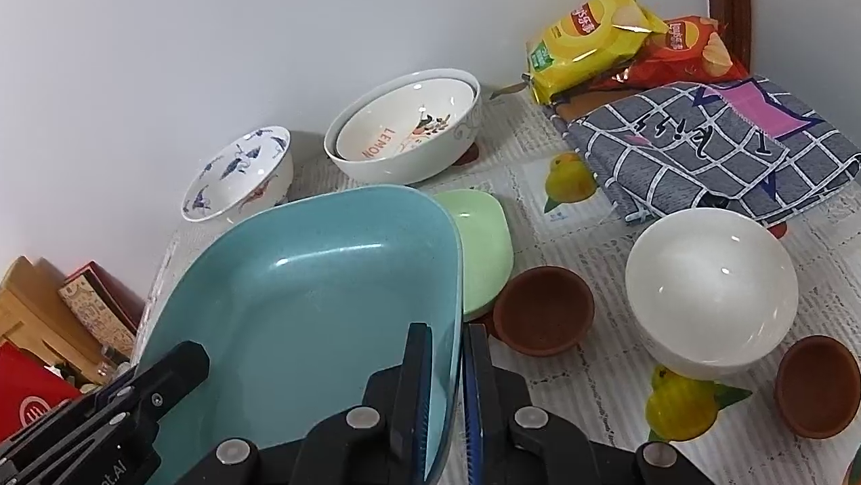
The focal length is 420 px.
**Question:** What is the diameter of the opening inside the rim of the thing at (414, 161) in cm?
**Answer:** 18.7 centimetres.

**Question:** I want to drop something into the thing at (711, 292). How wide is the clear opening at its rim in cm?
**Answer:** 11.2 centimetres.

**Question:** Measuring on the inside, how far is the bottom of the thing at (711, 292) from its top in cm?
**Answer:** 5.1 centimetres.

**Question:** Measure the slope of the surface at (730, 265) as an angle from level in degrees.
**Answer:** 63 degrees.

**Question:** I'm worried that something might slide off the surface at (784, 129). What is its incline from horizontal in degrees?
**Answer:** 8 degrees.

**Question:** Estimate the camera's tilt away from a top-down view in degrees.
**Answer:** 46 degrees.

